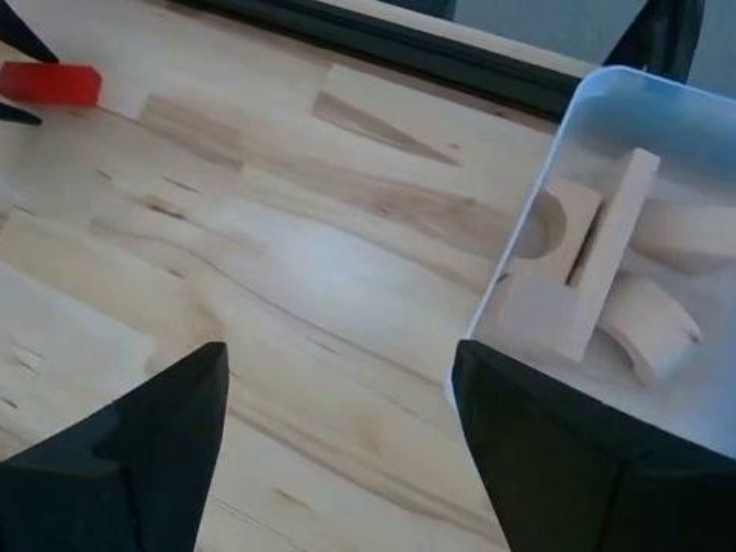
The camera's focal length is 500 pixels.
Prompt: Is the fingertip distance to the wood block near x=699, y=238 shorter than 10 centimetres? Yes or no?
Response: no

Prompt: Which way should I jog the tool to line it up with the red block near x=36, y=83, left or right?
Response: For the red block near x=36, y=83, it's left.

Prompt: How much more forward travel do the fingers need to be level with the red block near x=36, y=83?
Response: 30 centimetres more.

Prompt: To center the gripper's aim on the red block near x=36, y=83, which vertical direction in the camera picture?
Response: Head up to aim at the red block near x=36, y=83.

